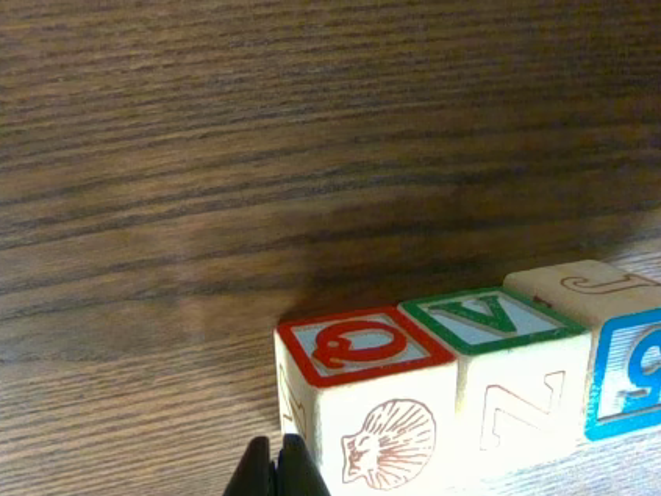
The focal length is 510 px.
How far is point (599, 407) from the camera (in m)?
0.108
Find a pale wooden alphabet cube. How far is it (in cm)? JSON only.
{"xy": [646, 318], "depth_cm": 10.5}
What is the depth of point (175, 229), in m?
0.105
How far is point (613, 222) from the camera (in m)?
0.132
